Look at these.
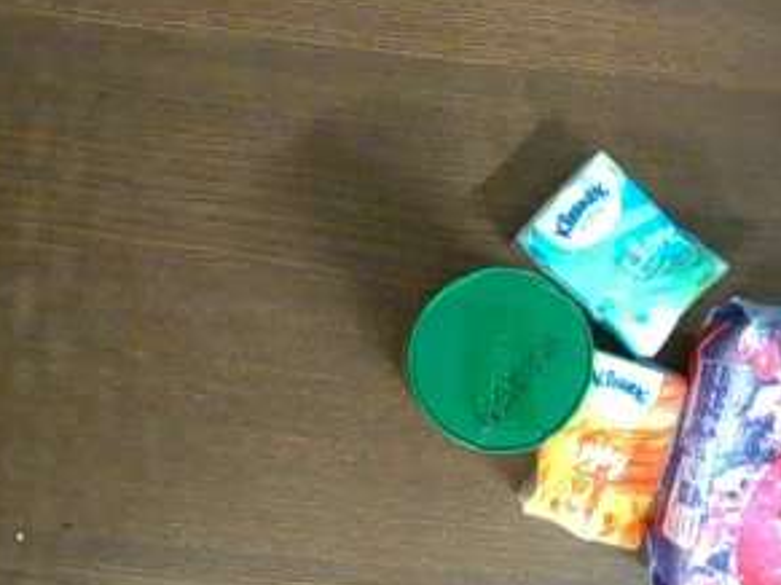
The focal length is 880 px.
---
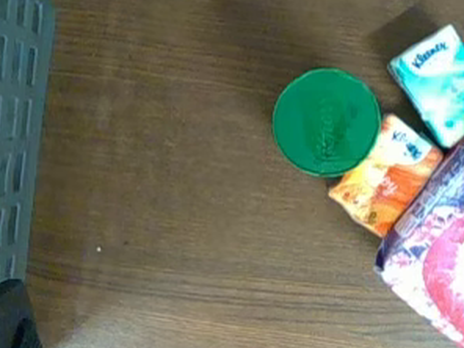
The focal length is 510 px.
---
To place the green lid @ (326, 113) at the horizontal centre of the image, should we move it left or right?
left

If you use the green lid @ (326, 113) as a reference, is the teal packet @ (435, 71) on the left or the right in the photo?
right

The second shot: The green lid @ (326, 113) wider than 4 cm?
yes

